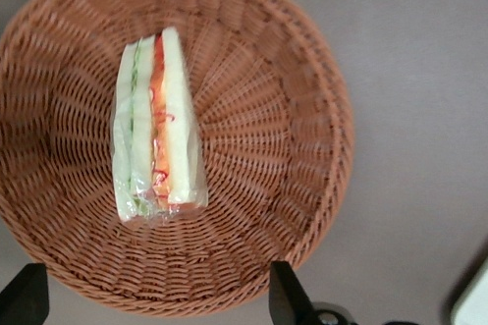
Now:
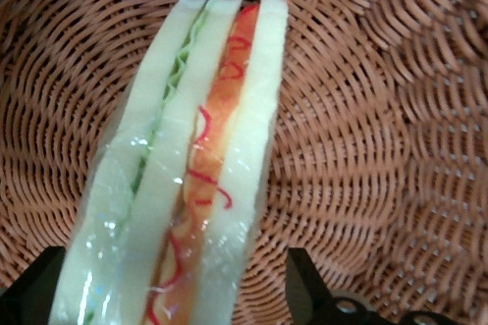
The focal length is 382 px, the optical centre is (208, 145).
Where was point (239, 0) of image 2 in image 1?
[153, 36]
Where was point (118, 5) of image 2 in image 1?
[95, 62]
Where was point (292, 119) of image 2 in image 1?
[206, 84]
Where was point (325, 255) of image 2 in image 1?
[262, 155]
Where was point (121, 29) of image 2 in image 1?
[101, 74]
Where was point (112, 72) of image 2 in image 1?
[105, 99]
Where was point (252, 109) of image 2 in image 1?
[172, 79]
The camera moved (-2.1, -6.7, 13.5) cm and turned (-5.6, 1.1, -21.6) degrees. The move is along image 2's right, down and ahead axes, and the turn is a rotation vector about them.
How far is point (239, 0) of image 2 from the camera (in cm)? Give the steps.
Same point in image 1: (153, 36)
Lens distortion: small
Corrected for the turn = (153, 36) rotated by (5.6, -1.1, 21.6) degrees = (196, -20)
Parallax in x = 196 - 239 = -43 px
Pixels from centre = 196 - 208 = -12 px
Depth = (focal length * move right - pixels from centre * move ahead) / parallax = (382 * (-2.1) - (-12) * 13.5) / (-43) = (-802.2 - (-162)) / (-43) = -640.2 / (-43) = 14.9 cm
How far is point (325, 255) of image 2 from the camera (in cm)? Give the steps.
Same point in image 1: (262, 155)
Lens distortion: small
Corrected for the turn = (262, 155) rotated by (5.6, -1.1, 21.6) degrees = (254, 136)
Parallax in y = 136 - 255 = -119 px
Pixels from centre = 136 - 145 = -9 px
Depth = (focal length * move down - pixels from centre * move ahead) / parallax = (382 * (-6.7) - (-9) * 13.5) / (-119) = (-2559.4 - (-121.5)) / (-119) = -2437.9 / (-119) = 20.5 cm
